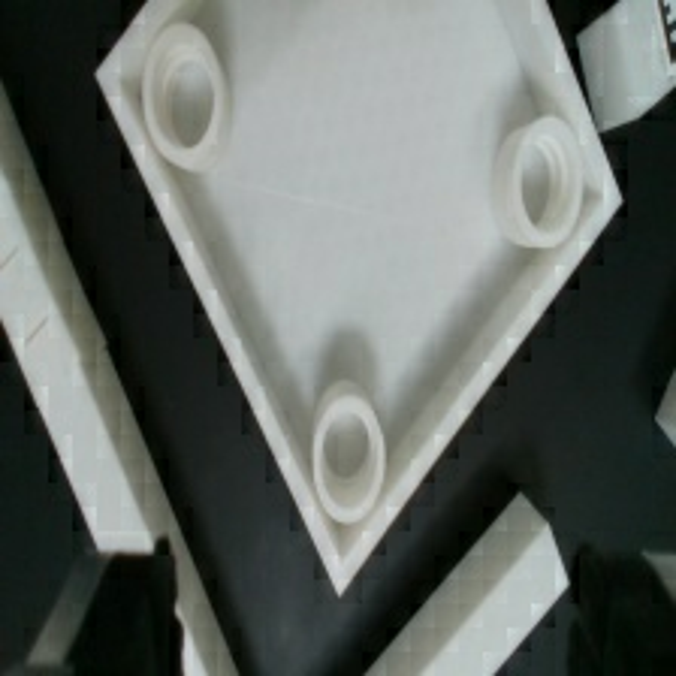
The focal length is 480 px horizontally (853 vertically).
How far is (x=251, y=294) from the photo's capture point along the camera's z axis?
0.227m

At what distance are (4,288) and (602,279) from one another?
27.9 cm

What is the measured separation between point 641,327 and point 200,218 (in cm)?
22.7

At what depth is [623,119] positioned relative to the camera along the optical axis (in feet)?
0.740

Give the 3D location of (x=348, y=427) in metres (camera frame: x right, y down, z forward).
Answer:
(0.003, 0.026, 0.237)

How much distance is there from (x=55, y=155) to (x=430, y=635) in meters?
0.215

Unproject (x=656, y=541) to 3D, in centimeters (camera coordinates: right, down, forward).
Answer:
(17.0, 6.4, 25.9)

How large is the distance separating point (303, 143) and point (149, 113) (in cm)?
6.7

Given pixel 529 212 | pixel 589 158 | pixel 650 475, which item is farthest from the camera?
pixel 650 475

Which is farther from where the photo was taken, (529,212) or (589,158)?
(529,212)

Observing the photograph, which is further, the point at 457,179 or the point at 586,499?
the point at 586,499

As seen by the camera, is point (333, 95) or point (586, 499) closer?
point (333, 95)

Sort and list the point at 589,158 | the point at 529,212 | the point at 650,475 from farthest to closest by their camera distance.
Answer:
the point at 650,475 → the point at 529,212 → the point at 589,158

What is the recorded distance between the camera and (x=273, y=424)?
0.204 meters

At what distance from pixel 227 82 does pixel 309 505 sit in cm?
11.5

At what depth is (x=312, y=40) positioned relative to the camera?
22.3cm

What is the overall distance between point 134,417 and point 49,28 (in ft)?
0.350

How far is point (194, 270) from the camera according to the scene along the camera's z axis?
198 millimetres

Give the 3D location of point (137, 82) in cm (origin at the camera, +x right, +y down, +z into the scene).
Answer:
(-8.7, -5.9, 20.2)

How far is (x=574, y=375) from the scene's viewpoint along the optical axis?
25.0cm

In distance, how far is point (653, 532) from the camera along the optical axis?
0.849 ft

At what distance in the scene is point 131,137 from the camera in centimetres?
19.4

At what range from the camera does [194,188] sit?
8.70 inches
